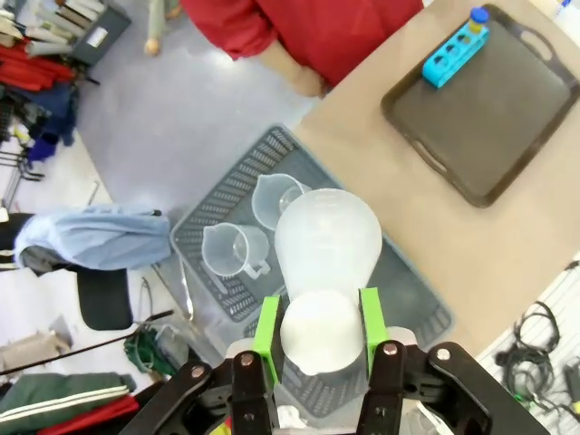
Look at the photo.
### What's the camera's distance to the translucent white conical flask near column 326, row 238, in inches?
7.4 in

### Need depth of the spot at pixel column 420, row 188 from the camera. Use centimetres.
58.9 cm

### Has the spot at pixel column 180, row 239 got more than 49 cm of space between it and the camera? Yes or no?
yes

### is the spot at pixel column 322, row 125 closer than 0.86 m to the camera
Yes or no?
yes

